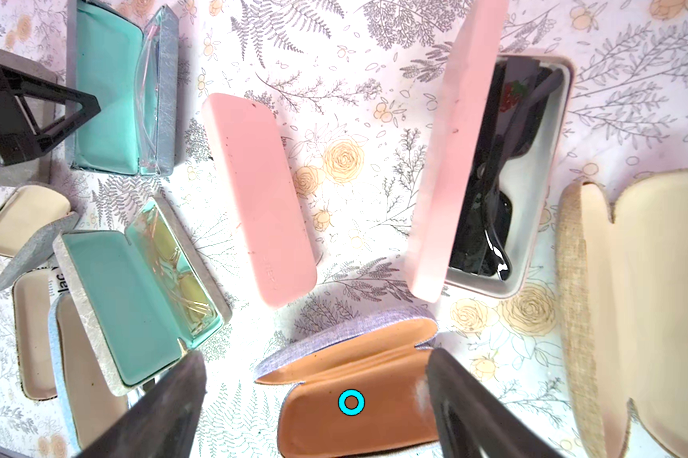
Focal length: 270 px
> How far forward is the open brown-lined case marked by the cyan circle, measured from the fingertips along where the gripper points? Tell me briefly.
Still 75 millimeters.
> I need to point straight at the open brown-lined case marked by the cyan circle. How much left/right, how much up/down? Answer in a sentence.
Move 29 millimeters to the right and 144 millimeters down to align with the open brown-lined case marked by the cyan circle.
